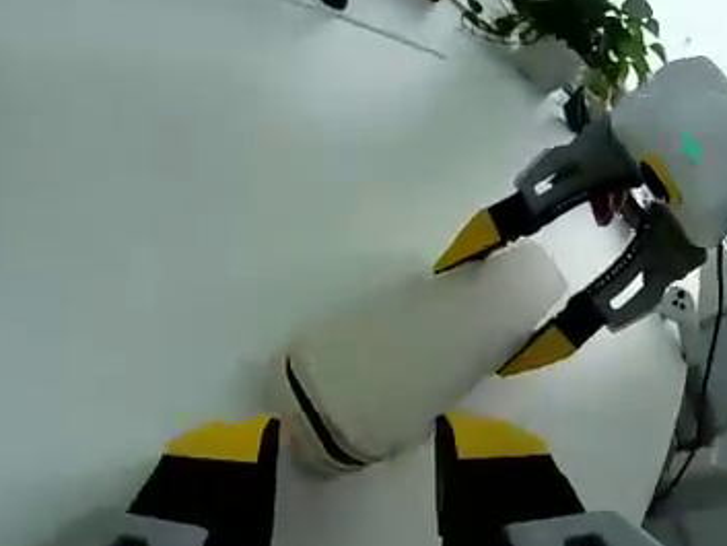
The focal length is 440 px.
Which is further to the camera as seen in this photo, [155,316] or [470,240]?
[470,240]

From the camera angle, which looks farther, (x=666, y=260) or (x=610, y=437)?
(x=610, y=437)

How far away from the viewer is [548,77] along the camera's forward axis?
2.758 feet

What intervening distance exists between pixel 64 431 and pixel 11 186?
9.9cm

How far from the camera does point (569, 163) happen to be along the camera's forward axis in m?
0.208

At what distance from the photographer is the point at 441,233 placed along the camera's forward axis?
296 millimetres

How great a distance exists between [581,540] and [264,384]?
0.131 metres

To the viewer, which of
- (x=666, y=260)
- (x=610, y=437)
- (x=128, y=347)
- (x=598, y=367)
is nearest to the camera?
(x=128, y=347)

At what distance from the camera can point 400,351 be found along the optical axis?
0.177m

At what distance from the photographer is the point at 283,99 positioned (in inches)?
10.60

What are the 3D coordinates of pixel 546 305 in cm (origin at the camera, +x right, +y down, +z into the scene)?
(12.0, 2.4, 27.0)

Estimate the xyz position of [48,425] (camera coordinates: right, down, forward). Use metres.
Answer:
(-0.100, 0.052, 0.107)

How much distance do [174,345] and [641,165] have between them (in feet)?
0.646

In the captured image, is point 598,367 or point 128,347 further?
point 598,367

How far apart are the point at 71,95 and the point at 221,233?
4.25 inches

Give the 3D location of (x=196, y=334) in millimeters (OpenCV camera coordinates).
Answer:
(-64, 25, 158)

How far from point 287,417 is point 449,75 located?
1.606 feet

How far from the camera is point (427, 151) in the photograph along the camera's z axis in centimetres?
35.0

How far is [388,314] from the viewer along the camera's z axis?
0.617 feet

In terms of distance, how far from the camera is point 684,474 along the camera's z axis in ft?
1.015

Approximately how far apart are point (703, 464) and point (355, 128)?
458 mm

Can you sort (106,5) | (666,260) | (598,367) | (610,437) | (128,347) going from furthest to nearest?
(598,367), (610,437), (106,5), (666,260), (128,347)

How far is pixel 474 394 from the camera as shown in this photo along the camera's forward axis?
231 millimetres
